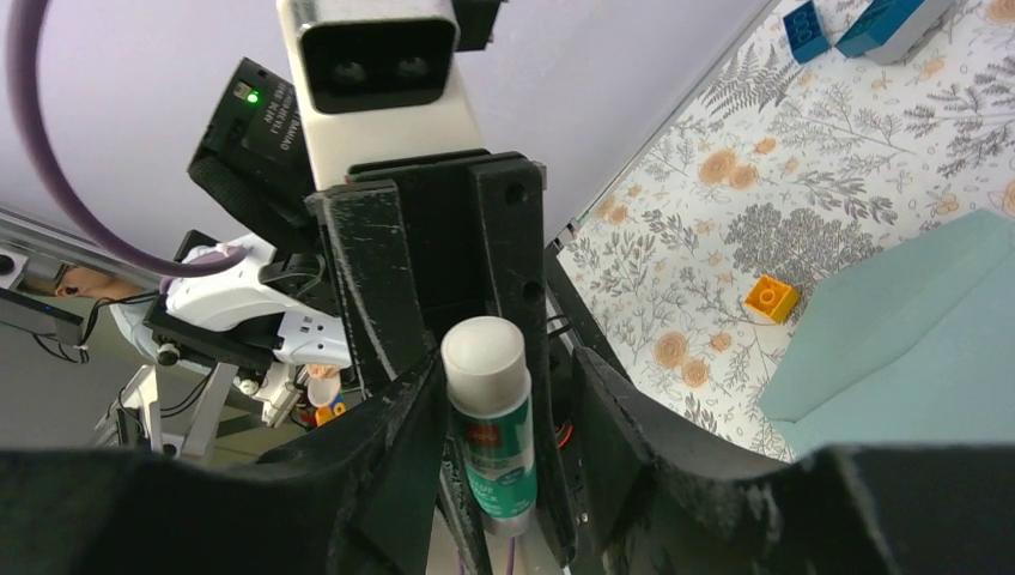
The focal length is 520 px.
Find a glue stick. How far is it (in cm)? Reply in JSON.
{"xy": [484, 342], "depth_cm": 11.0}
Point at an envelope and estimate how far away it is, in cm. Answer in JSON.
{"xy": [897, 368], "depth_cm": 38.0}
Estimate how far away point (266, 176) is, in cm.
21.7
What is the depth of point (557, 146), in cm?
75.8
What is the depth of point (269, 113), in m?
0.213
